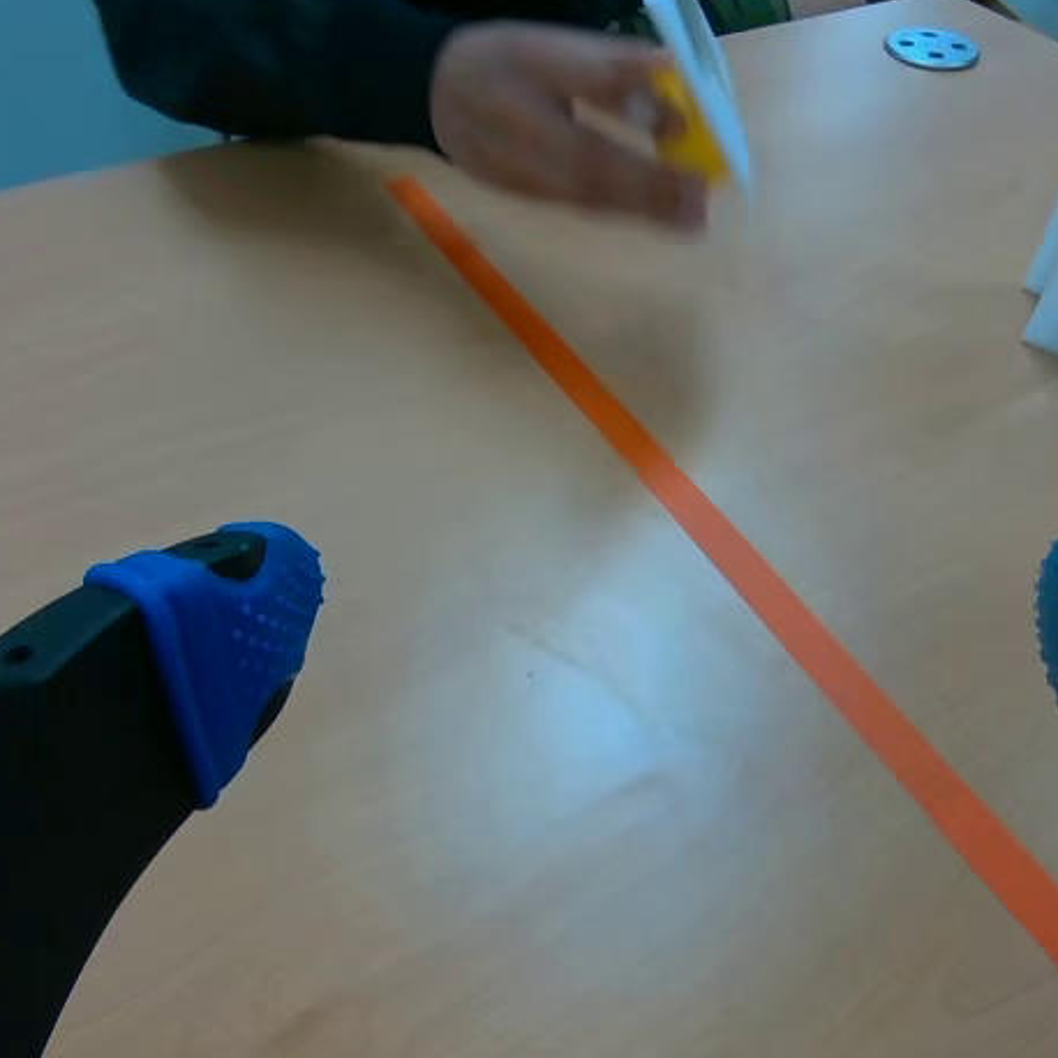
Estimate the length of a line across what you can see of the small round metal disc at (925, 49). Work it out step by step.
True span ≈ 7.0 cm
Opposite edges: (888, 49), (978, 49)
Span in pixels = 978 - 888 = 90 px
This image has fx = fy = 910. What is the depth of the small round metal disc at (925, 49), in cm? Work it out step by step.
Distance = focal length * true span / span in pixels = 910 * 7.0 / 90 = 70.8 cm
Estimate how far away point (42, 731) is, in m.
0.07
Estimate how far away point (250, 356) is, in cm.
43.1
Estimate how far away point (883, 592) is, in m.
0.36
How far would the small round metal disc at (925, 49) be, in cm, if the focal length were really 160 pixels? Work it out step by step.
Distance = focal length * true span / span in pixels = 160 * 7.0 / 90 = 12.4 cm
